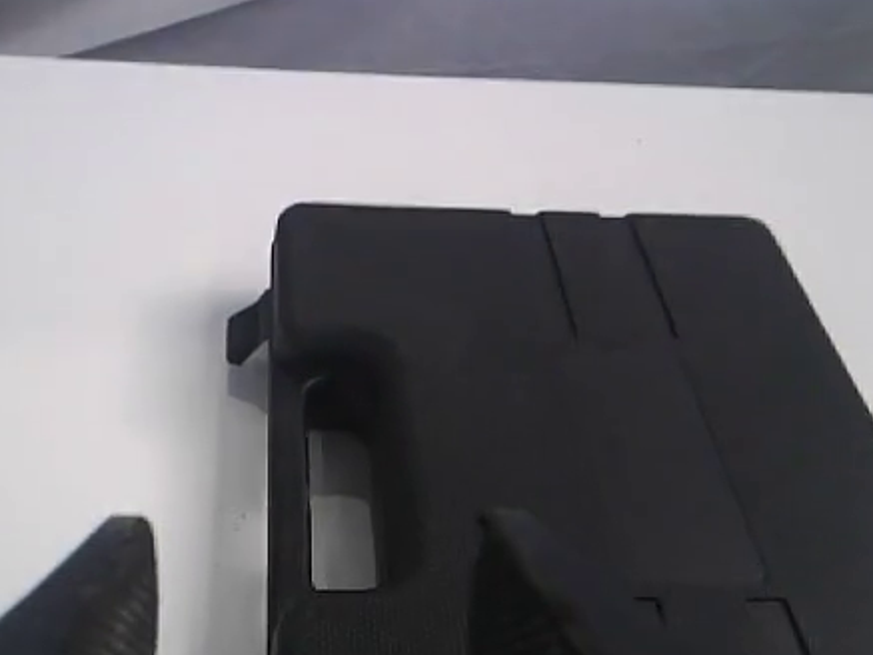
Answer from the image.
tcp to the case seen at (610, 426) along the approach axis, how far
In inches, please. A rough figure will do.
about 8 inches
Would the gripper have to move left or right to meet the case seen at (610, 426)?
right
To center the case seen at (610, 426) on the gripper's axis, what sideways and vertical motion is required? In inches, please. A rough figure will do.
4 inches to the right, 3 inches down
